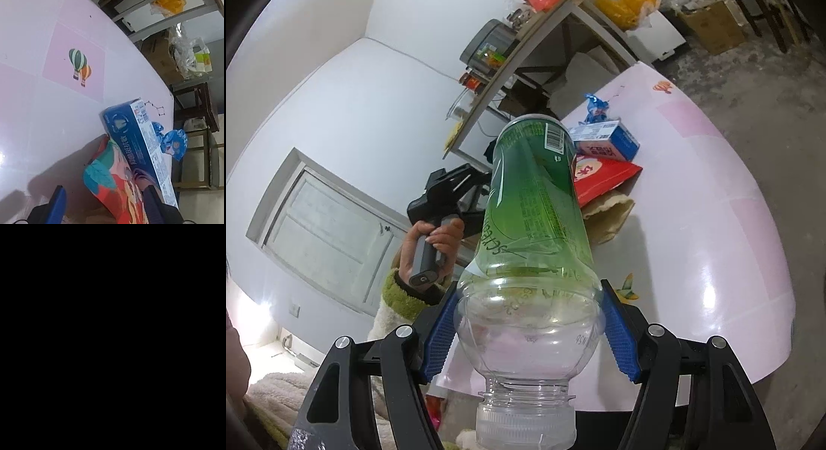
<question>please estimate depth for the blue candy wrapper at (175, 144)
Use centimeters. Leave out the unit.</question>
<answer>28.7</answer>
<question>If I'm looking through this camera, how far away is the blue carton at (139, 148) (centimeters)? Leave out the unit.</question>
<answer>23.4</answer>
<question>Estimate the camera's range to the wooden chair at (214, 163). Use centimeters. Leave out the unit.</question>
<answer>113.1</answer>
<question>Between the spot at pixel (72, 128) and the spot at pixel (221, 54), which is at greater depth?</question>
<answer>spot at pixel (221, 54)</answer>
